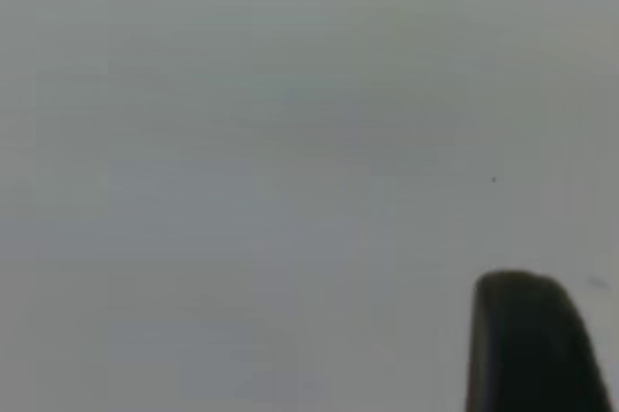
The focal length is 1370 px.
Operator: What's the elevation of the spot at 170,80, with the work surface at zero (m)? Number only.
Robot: 0.000
